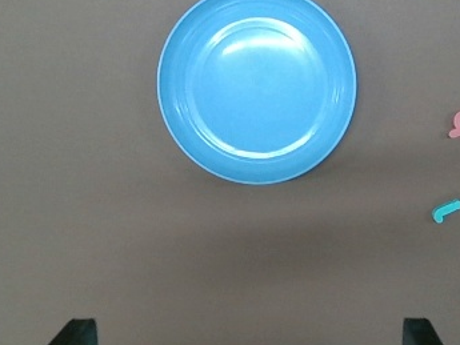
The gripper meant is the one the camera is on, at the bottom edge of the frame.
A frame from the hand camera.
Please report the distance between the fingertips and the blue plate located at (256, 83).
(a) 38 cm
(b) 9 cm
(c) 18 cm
a
